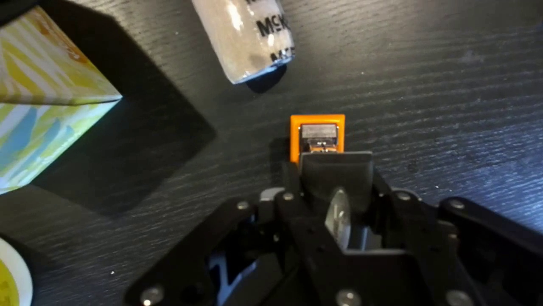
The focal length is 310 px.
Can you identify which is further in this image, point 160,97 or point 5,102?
point 160,97

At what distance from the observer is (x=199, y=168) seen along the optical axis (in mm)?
258

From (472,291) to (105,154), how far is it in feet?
0.854

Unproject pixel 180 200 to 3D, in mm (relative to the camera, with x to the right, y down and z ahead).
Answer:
(-79, 40, 263)

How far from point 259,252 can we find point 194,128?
0.510ft

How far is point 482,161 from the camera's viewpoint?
0.261m

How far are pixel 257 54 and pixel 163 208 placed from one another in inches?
5.99

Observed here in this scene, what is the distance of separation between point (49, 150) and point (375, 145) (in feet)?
0.807

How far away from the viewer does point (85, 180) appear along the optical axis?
0.258 metres

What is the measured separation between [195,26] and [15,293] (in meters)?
0.253

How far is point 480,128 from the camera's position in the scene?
25.6 centimetres

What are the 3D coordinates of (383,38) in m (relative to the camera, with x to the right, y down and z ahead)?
(0.085, -0.090, 0.242)

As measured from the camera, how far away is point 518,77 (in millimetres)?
249

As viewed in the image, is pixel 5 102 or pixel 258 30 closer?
pixel 5 102

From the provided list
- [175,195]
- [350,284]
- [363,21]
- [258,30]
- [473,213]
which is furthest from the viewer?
[175,195]

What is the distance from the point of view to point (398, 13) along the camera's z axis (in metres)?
0.240

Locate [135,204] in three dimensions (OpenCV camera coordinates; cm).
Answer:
(-11.7, 4.3, 26.2)

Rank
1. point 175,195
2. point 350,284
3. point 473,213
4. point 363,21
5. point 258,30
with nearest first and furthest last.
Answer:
point 350,284
point 473,213
point 258,30
point 363,21
point 175,195

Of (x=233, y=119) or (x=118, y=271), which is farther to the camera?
(x=118, y=271)

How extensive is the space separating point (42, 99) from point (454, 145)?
0.936 feet

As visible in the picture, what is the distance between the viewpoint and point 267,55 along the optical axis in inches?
7.76

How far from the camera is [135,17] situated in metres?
0.236

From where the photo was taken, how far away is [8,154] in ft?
0.584
